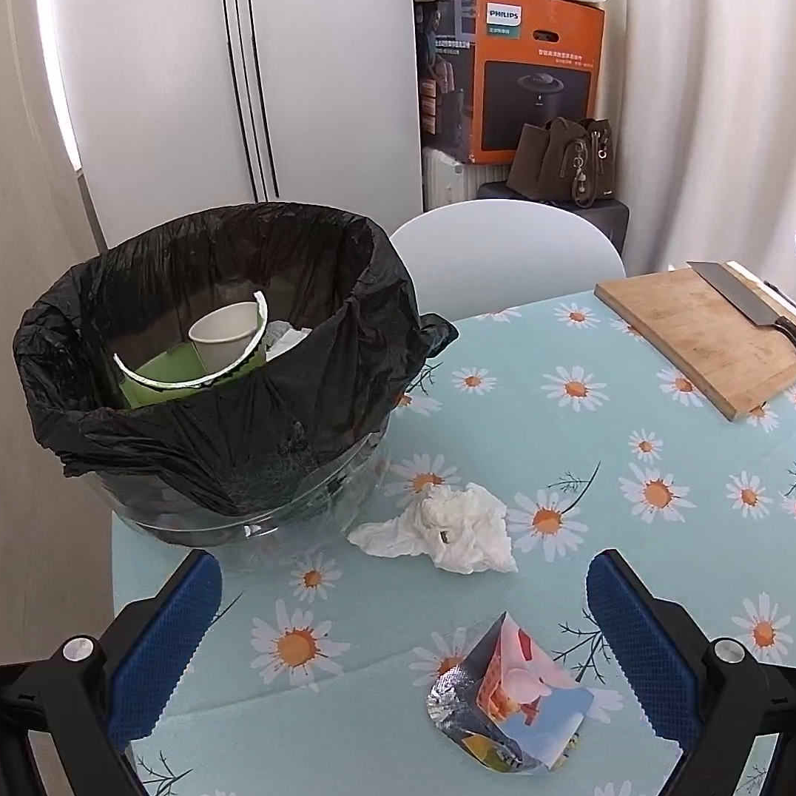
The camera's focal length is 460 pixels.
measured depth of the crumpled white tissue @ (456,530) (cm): 29.0
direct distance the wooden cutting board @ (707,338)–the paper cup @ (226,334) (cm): 52.1
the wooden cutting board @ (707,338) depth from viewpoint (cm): 45.5
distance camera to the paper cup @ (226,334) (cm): 32.4
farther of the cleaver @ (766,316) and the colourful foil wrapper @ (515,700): cleaver
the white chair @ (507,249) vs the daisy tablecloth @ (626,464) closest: daisy tablecloth
